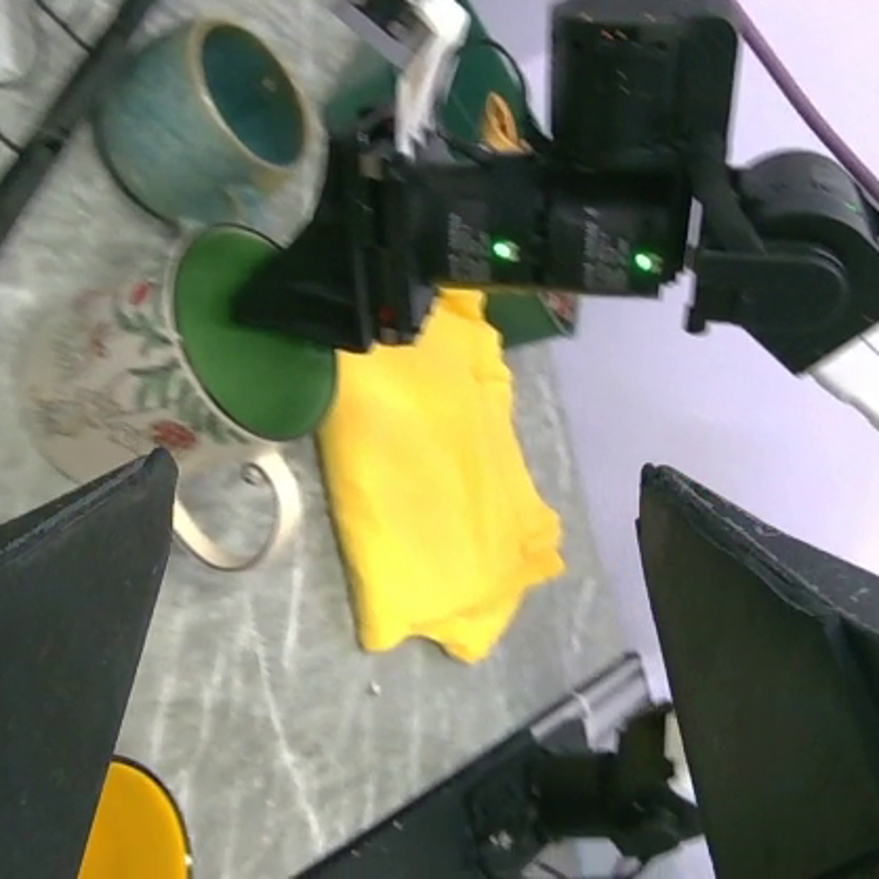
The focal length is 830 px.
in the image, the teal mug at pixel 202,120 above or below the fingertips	above
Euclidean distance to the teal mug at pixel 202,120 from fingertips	13 inches
